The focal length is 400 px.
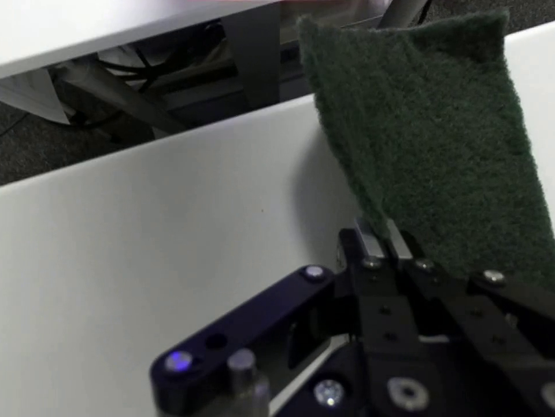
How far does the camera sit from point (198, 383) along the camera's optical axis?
8.2 centimetres

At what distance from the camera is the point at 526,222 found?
6.89 inches

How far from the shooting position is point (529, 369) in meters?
0.074

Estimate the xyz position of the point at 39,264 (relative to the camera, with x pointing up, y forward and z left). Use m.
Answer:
(-0.027, 0.193, 0.115)

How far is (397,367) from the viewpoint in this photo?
7.5cm

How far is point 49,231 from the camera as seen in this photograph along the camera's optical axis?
192 mm

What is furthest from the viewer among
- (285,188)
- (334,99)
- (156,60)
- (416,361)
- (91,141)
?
(91,141)

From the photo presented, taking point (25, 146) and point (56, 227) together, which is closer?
point (56, 227)

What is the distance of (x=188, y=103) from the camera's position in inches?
40.89

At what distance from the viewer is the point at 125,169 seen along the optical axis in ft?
0.628

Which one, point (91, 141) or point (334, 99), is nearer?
point (334, 99)

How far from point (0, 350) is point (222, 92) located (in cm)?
92.1

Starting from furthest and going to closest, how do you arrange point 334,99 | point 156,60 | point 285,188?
point 156,60 → point 285,188 → point 334,99

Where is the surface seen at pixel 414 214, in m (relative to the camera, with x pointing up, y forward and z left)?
(-0.003, 0.172, -0.060)

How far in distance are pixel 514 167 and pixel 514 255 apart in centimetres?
4.0

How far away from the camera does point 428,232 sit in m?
0.173

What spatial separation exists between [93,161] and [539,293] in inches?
7.36

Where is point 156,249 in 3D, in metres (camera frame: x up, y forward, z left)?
(-0.020, 0.192, 0.058)

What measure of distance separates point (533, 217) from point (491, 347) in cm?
11.8

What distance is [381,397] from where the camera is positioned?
6.8 cm

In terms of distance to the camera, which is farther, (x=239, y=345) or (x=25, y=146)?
(x=25, y=146)

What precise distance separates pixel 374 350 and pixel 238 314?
0.036 metres
